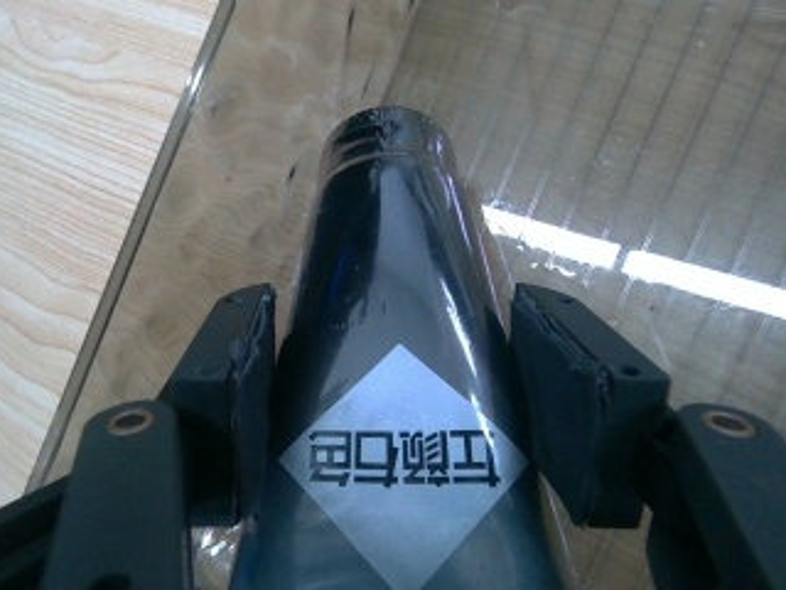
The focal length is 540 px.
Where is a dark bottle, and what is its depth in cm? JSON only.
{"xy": [396, 507], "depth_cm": 7.6}
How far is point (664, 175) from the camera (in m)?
0.141
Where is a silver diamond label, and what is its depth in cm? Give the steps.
Pixel: (404, 463)
Opposite edges: (344, 398), (469, 533)
Size in the image = √((469 − 344)² + (533 − 398)²) = 184 px
Real size ≈ 2.6 cm
Distance = focal length × real size ÷ size in the image = 540 × 2.6 ÷ 184 = 7.6 cm
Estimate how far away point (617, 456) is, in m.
0.073
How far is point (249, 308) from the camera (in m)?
0.091
